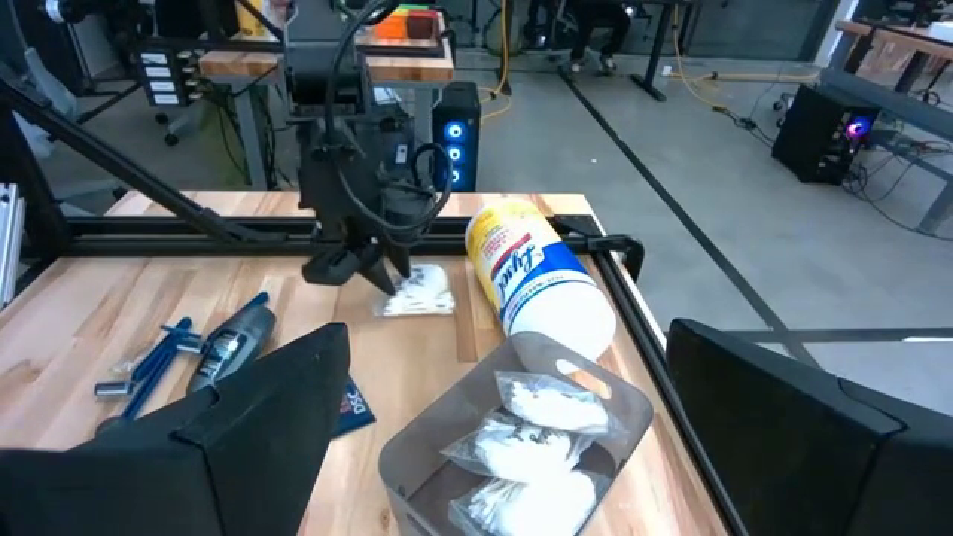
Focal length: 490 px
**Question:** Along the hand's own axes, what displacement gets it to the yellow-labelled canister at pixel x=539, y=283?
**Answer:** Right 5.4 centimeters; down 13.2 centimeters; forward 35.1 centimeters

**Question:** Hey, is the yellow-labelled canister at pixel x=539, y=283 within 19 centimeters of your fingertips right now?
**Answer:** No

